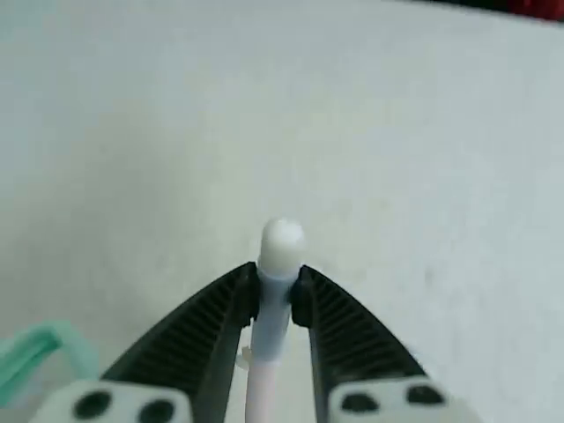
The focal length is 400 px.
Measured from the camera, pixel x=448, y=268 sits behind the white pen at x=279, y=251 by 0.186 m.
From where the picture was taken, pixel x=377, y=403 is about 0.074 m away.
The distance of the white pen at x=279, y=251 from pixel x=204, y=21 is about 0.294 m.
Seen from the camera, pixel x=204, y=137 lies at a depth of 0.337 m.
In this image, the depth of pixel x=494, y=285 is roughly 0.310 m.
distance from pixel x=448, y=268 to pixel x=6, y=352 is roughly 0.351 m
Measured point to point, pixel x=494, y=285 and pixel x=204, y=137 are 0.262 m apart.
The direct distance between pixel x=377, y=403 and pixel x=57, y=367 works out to 0.319 m.
